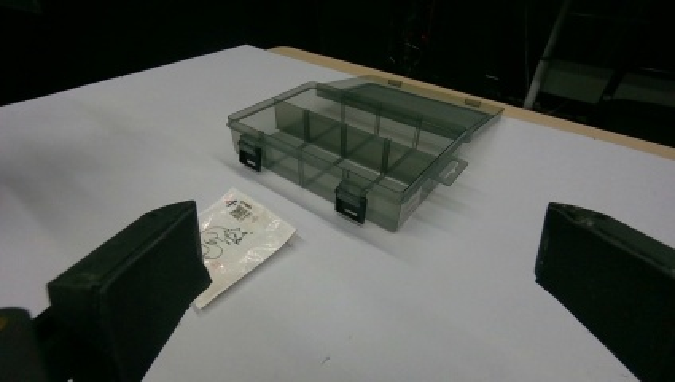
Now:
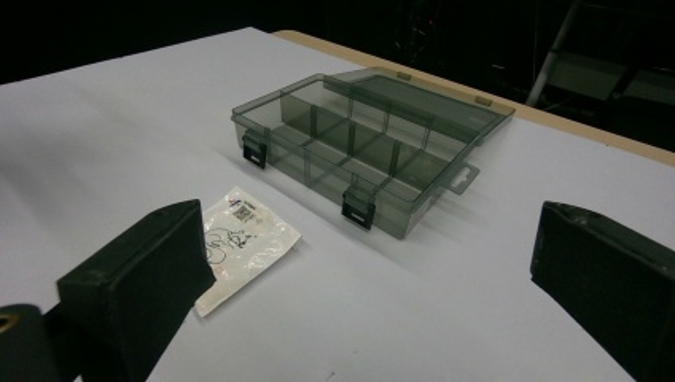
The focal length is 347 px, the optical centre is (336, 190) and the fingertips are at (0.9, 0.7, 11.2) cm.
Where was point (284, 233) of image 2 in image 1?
[279, 229]
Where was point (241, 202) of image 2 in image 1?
[237, 202]
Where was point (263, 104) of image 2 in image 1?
[259, 110]
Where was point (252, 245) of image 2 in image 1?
[248, 241]
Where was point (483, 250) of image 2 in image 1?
[474, 239]
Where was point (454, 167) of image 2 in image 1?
[442, 161]
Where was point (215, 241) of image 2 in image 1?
[212, 238]
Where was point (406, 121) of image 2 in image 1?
[397, 123]
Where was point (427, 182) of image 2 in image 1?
[416, 175]
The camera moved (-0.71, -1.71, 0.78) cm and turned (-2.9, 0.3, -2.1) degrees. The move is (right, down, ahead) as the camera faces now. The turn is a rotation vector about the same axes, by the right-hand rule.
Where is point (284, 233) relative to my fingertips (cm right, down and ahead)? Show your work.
In image 1: (279, 229)
Lens distortion: small
With the camera's turn undone = (279, 229) rotated by (2.9, -0.3, 2.1) degrees = (276, 209)
Shift in y = 209 − 233 = -24 px
Pixels from centre = 209 − 190 = 19 px
Depth = (focal length × move down − pixels from centre × move ahead) ÷ shift = (347 × (-1.71) − 19 × 0.78) ÷ (-24) = (-593.37 − 14.82) ÷ (-24) = -608.19 ÷ (-24) = 25.3 cm
Right of the camera = (x − centre x) × depth ÷ focal length = (284 − 336) × 25.3 ÷ 347 = -3.8 cm
Down from the camera = (y − centre y) × depth ÷ focal length = (233 − 190) × 25.3 ÷ 347 = 3.1 cm
Offset = (right, down, depth) − fingertips = (-3.8, 3.1, 25.3) − (0.9, 0.7, 11.2) = (-4.7, 2.4, 14.1) cm
If I closed now, would that point be between the fingertips? no
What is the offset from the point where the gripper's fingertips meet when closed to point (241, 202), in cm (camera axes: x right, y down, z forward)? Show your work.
In image 1: (237, 202)
Lens distortion: small
With the camera's turn undone = (237, 202) rotated by (2.9, -0.3, 2.1) degrees = (235, 181)
Shift in y = 181 − 202 = -21 px
Pixels from centre = 181 − 190 = -9 px
Depth = (focal length × move down − pixels from centre × move ahead) ÷ shift = (347 × (-1.71) − (-9) × 0.78) ÷ (-21) = (-593.37 − (-7.02)) ÷ (-21) = -586.35 ÷ (-21) = 27.9 cm
Right of the camera = (x − centre x) × depth ÷ focal length = (241 − 336) × 27.9 ÷ 347 = -7.6 cm
Down from the camera = (y − centre y) × depth ÷ focal length = (202 − 190) × 27.9 ÷ 347 = 1.0 cm
Offset = (right, down, depth) − fingertips = (-7.6, 1.0, 27.9) − (0.9, 0.7, 11.2) = (-8.5, 0.3, 16.7) cm
If I closed now, would that point be between the fingertips? no
